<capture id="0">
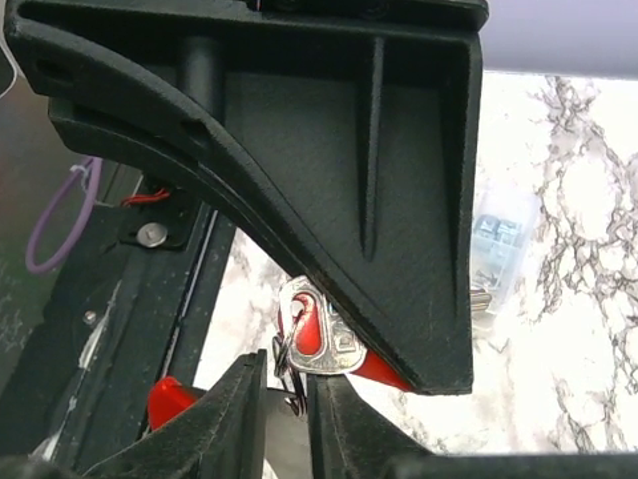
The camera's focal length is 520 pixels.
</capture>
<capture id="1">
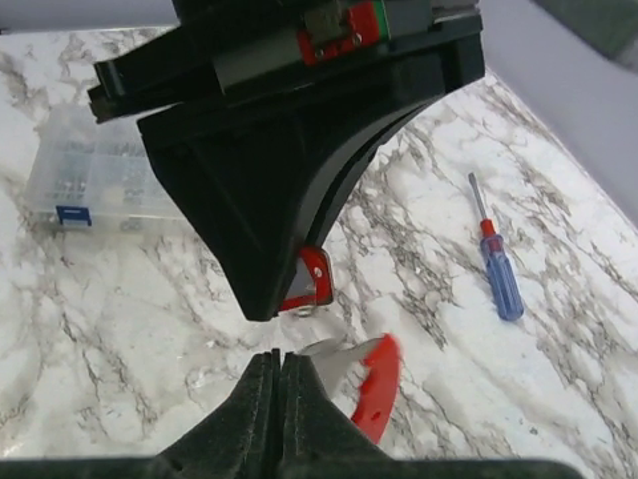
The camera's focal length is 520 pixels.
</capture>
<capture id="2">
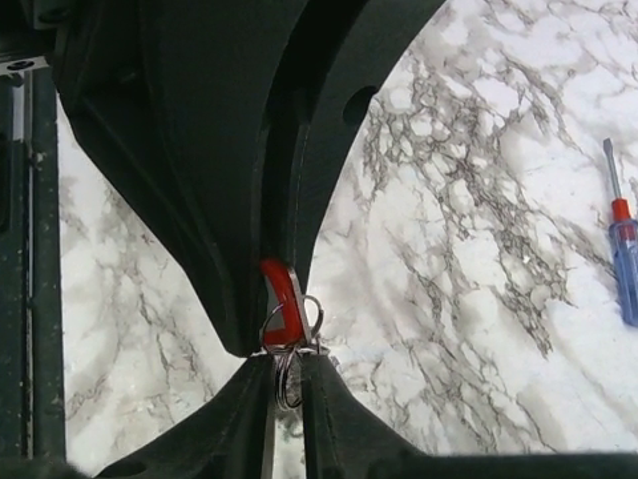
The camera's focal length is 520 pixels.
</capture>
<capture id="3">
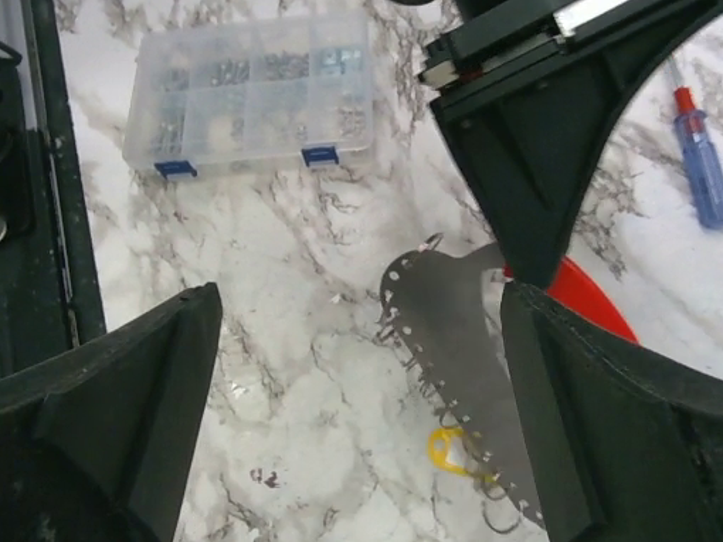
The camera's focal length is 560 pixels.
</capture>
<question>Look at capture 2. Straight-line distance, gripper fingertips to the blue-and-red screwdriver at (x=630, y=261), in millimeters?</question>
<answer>406 millimetres</answer>
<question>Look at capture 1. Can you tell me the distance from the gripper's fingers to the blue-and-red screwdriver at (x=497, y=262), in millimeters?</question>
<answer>440 millimetres</answer>
